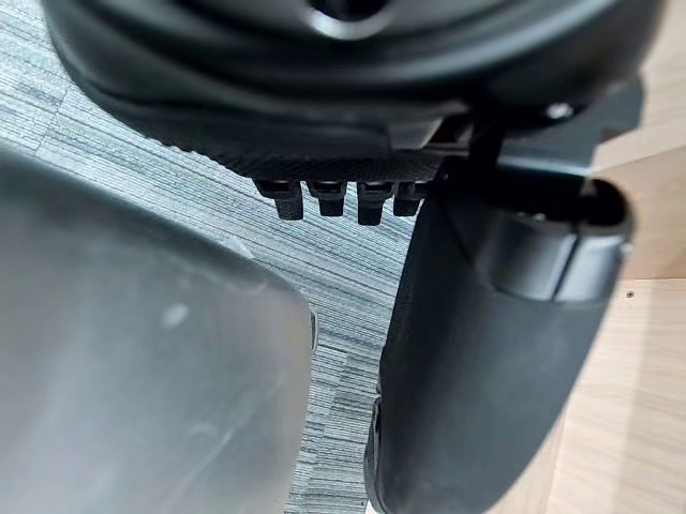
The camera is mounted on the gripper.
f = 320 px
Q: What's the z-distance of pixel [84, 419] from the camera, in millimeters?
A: about 66 mm
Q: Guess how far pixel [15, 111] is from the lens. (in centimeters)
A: about 39.6 cm
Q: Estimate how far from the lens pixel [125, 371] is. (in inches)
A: about 2.8 in
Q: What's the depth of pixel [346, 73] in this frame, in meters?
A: about 0.041 m
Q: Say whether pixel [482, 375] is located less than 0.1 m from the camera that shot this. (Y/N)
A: Y
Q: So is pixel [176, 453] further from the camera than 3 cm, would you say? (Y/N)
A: Y
